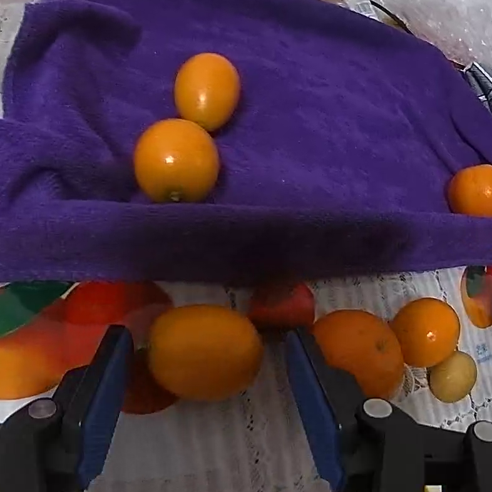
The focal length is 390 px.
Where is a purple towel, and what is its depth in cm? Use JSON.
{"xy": [345, 140], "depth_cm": 21.5}
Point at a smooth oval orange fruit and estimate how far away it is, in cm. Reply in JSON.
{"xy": [175, 160], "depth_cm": 13.6}
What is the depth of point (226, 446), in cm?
11.8
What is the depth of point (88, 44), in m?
0.164
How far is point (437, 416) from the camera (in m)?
0.143
